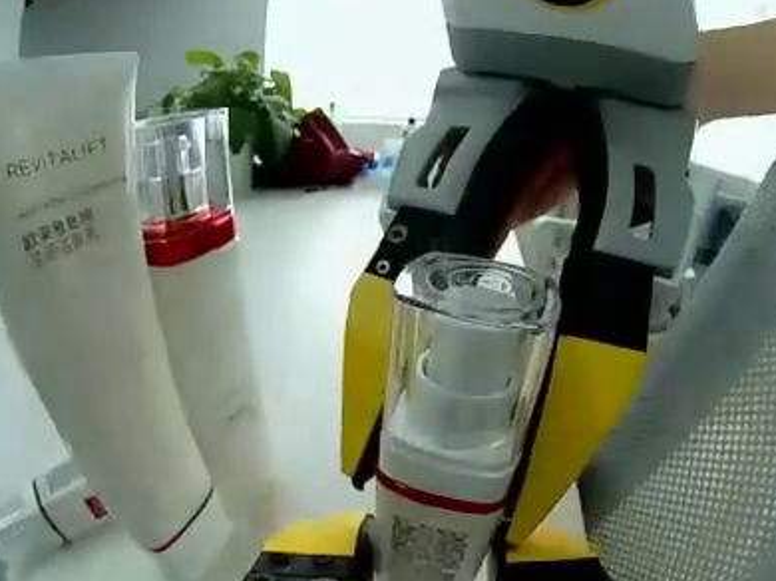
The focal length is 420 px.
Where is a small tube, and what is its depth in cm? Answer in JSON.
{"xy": [476, 319], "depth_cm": 6.4}
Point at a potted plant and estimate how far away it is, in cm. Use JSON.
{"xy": [255, 100], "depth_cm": 70.8}
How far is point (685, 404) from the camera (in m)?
0.167
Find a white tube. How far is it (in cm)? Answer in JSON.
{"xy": [82, 305], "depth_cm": 8.2}
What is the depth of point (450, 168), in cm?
11.1
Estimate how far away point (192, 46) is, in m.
1.864
